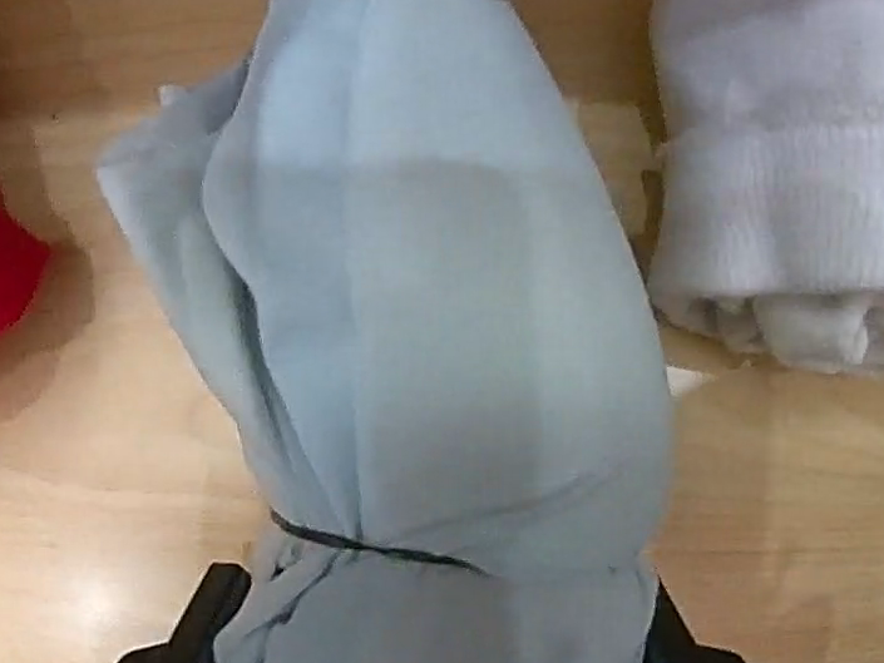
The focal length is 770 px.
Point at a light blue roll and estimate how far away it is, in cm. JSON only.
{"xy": [416, 260], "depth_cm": 8.7}
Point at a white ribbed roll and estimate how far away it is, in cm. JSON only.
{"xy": [816, 108], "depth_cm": 8.5}
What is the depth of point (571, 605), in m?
0.092
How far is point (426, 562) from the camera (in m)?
0.091
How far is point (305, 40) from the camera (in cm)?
8.5
